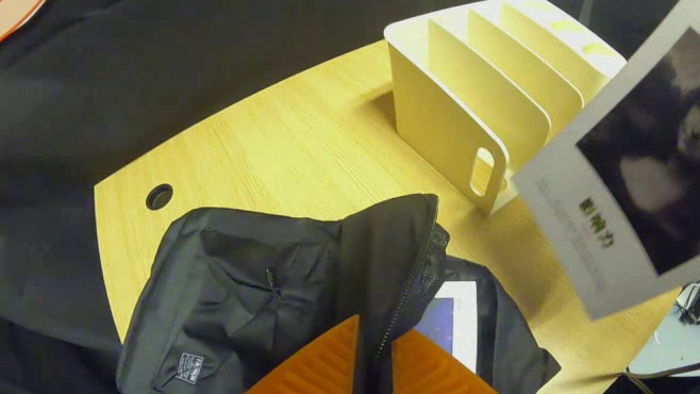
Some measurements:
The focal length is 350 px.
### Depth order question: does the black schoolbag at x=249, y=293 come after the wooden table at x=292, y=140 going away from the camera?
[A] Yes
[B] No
B

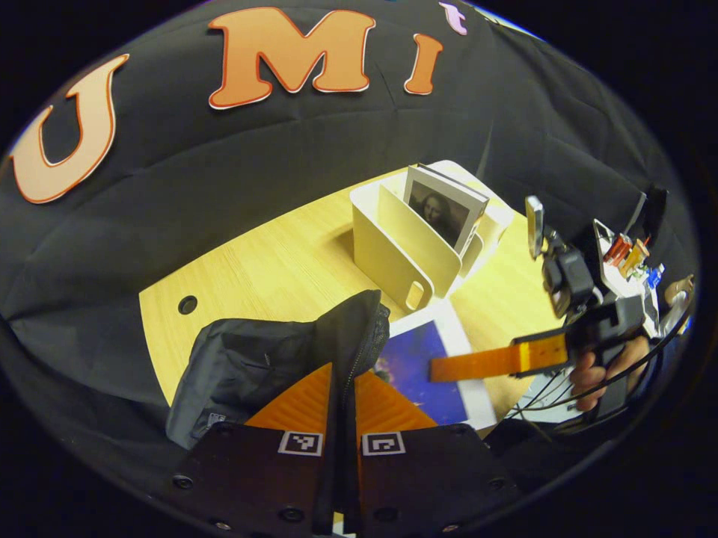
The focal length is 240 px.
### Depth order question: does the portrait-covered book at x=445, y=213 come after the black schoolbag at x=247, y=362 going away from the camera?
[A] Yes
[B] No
A

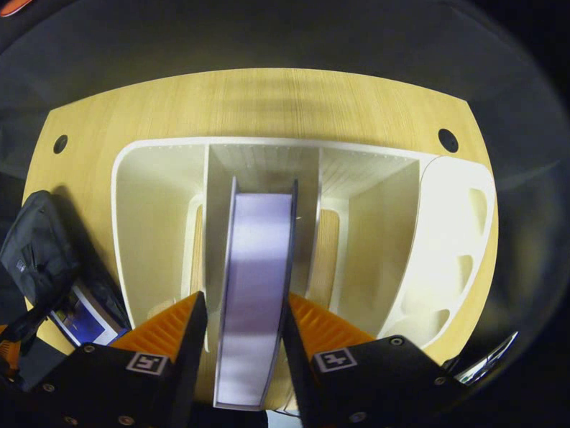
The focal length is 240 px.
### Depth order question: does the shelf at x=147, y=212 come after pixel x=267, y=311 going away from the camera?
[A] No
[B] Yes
B

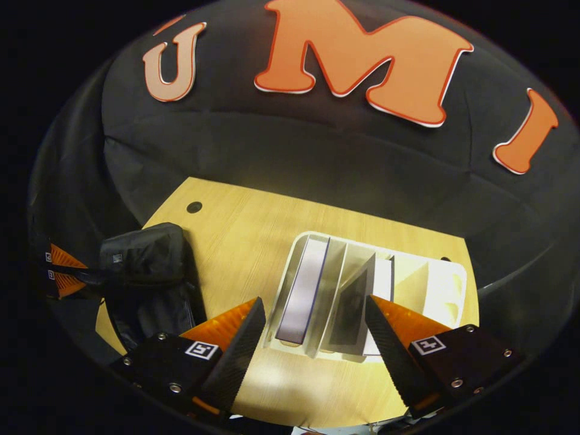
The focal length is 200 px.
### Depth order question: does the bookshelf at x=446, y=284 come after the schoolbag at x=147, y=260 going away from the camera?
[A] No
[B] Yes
A

